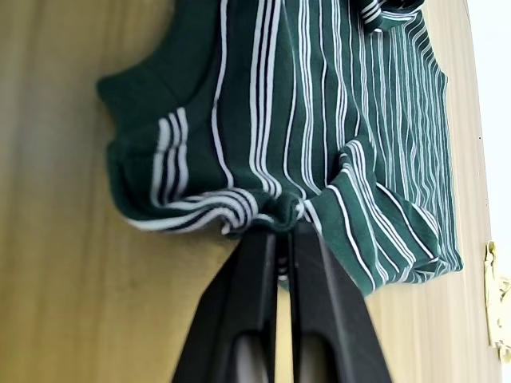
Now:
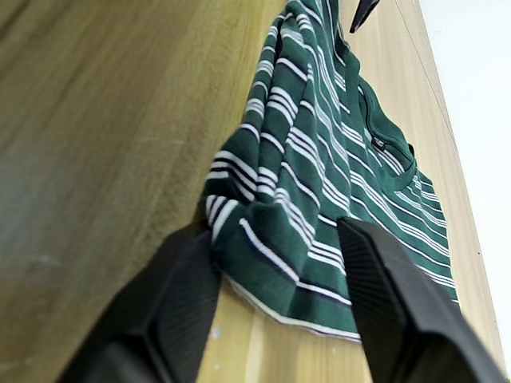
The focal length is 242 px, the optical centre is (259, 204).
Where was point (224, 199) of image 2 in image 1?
moved
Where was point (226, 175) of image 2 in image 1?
moved
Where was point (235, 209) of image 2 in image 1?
moved
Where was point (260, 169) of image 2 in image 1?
moved
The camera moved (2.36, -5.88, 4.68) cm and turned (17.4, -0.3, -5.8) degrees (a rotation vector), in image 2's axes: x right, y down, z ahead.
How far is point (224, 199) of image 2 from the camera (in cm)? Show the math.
In image 1: it moved, so can't triangulate
Depth by eye ~ 8.8 cm
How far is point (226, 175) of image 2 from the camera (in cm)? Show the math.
In image 1: it moved, so can't triangulate
Depth by eye ~ 9.6 cm
